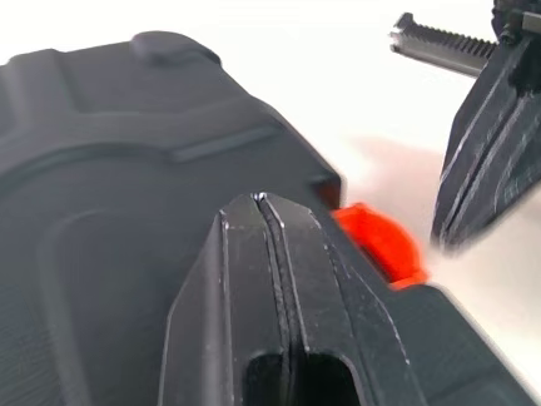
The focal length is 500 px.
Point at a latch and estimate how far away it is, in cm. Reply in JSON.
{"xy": [376, 241], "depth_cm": 12.7}
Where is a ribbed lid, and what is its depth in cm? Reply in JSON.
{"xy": [6, 260], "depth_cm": 11.9}
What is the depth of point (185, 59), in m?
0.19
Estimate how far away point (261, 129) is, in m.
0.16
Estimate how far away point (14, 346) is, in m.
0.10
